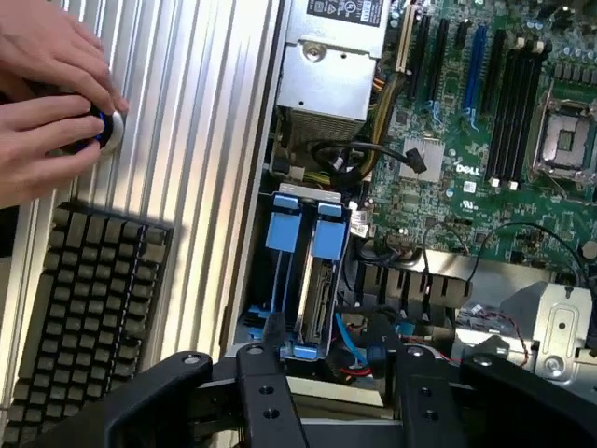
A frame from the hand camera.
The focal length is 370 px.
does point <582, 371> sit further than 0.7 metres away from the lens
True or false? false
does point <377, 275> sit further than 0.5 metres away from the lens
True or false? false
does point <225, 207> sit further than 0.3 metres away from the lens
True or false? true
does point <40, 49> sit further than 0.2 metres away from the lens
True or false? true
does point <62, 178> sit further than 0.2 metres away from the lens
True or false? true
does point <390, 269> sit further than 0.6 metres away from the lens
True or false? false
